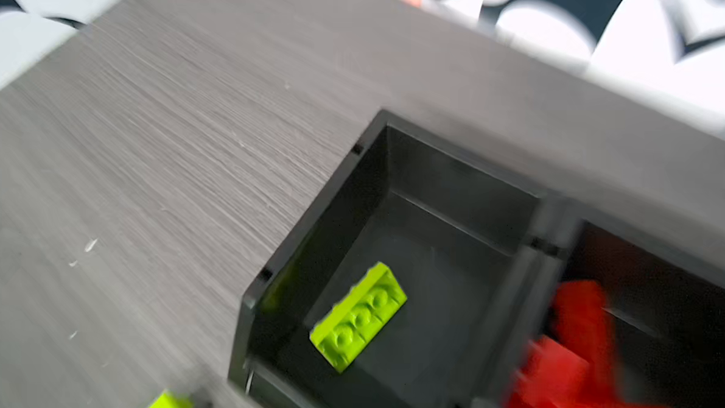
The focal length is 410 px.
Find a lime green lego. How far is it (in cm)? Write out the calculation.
Position in the image: (345, 331)
Opposite edges: (322, 355), (395, 278)
Size in pixels = sqrt((395 - 322)^2 + (355 - 278)^2) = 106 px
Actual size: about 6.7 cm
Distance = focal length * actual size / size in pixels = 410 * 6.7 / 106 = 25.9 cm
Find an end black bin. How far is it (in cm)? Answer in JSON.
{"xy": [414, 207], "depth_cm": 32.2}
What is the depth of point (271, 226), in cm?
33.6
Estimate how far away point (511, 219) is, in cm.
26.3
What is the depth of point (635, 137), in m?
0.342
